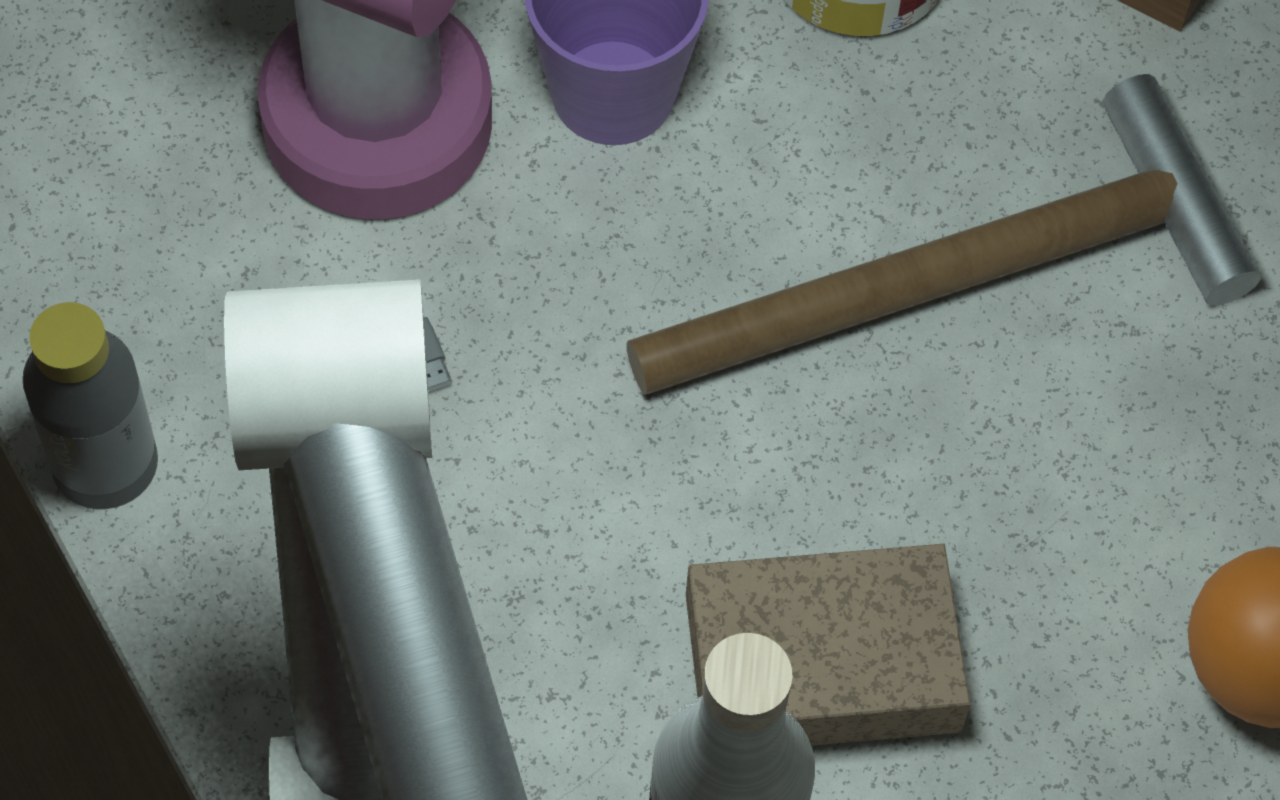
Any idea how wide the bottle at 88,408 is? Around 4 centimeters
